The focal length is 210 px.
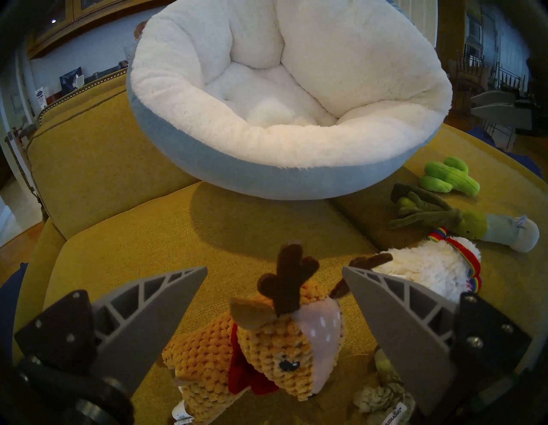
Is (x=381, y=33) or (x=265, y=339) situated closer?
(x=265, y=339)

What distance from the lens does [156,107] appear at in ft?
0.693

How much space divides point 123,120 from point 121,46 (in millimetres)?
1544

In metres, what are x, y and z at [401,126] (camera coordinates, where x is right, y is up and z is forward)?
(0.192, 0.130, 0.289)

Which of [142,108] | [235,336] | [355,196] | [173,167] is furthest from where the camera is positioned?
[173,167]

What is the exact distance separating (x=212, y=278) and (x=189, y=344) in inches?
4.59

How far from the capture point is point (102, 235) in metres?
0.352

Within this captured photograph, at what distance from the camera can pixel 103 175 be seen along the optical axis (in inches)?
16.43

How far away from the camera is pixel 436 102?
0.284 m

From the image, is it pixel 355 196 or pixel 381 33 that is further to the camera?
pixel 355 196

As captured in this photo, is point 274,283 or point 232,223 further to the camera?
point 232,223

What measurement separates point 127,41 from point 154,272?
1.905 meters

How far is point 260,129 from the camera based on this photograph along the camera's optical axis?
0.237 m

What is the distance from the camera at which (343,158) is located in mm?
237

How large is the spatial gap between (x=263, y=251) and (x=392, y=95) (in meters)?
0.329

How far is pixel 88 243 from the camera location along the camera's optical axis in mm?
343

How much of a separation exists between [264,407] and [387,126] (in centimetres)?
35.9

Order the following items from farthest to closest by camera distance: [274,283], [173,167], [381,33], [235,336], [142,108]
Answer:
[173,167]
[381,33]
[142,108]
[235,336]
[274,283]

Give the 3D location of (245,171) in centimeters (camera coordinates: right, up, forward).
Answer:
(-3.0, 4.5, 22.5)

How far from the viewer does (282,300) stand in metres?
0.101

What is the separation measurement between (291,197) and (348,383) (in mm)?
204

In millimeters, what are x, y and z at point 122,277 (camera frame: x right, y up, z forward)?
(-218, -92, 272)

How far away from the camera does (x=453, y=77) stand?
2102 millimetres
